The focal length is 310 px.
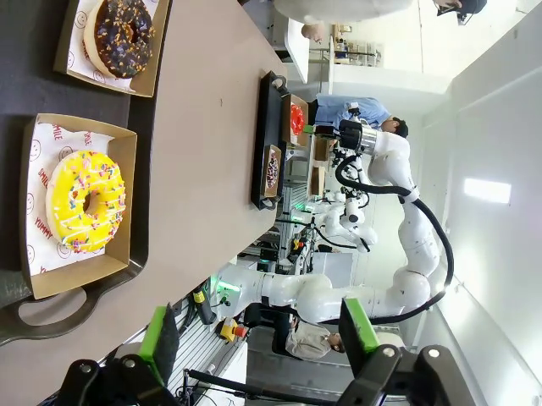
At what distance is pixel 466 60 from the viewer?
318.7 centimetres

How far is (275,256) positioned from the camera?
285.5cm

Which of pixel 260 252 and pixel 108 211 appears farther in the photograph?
pixel 260 252

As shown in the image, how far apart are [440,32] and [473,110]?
53.35 inches

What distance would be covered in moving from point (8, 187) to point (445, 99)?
4.609 meters

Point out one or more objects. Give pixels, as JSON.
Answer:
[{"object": "yellow donut", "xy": [85, 201]}]

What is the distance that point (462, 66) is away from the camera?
3.255 meters

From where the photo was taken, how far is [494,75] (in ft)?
7.641

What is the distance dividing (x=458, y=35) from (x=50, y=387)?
4808 millimetres

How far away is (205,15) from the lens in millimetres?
468

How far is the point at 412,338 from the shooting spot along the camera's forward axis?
3.794m

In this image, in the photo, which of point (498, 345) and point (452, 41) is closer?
point (498, 345)

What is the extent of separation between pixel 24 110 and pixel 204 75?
36.4 cm

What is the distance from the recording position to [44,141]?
20.4 cm

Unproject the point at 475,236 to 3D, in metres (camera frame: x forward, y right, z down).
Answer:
(2.736, 2.234, 0.293)

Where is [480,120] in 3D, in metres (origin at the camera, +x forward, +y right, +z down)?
(2.715, 2.374, -0.978)

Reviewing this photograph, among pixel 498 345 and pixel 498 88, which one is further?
pixel 498 88

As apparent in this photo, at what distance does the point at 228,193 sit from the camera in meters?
0.699
